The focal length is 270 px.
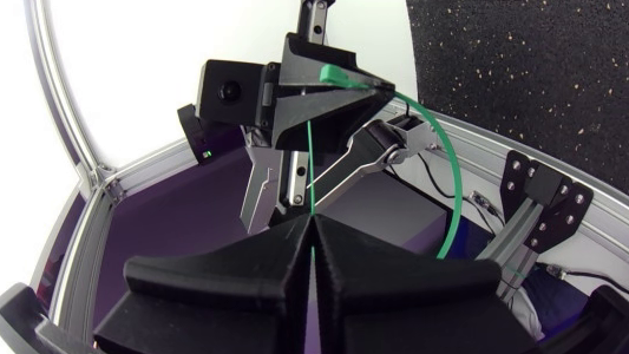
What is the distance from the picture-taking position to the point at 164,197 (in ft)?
7.57

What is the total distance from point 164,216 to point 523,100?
2490 millimetres

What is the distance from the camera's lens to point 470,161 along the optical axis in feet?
1.37

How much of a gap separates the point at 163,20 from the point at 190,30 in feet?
0.27

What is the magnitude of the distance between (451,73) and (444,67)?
1.7cm

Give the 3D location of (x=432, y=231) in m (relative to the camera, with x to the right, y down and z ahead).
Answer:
(0.760, 0.370, 1.602)

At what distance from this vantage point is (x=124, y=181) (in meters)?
0.62

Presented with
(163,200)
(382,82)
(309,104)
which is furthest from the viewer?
(163,200)

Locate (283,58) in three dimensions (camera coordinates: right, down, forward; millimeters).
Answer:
(-19, -71, 149)

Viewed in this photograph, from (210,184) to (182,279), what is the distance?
2.51 metres

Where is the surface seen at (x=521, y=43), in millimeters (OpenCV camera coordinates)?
(279, -170, 245)

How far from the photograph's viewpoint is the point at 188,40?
1.898ft

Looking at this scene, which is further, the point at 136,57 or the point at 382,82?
the point at 136,57

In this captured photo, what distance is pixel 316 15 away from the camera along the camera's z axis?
161mm

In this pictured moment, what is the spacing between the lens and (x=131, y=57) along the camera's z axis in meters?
0.52

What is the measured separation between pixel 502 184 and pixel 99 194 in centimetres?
87.8

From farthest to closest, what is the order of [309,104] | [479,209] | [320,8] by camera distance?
[479,209] → [320,8] → [309,104]

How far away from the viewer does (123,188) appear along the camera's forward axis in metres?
0.62

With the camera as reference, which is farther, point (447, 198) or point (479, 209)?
point (447, 198)

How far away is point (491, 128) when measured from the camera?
364mm

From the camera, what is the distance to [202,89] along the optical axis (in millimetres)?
167

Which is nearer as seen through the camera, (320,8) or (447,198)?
(320,8)

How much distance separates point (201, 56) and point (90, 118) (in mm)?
365
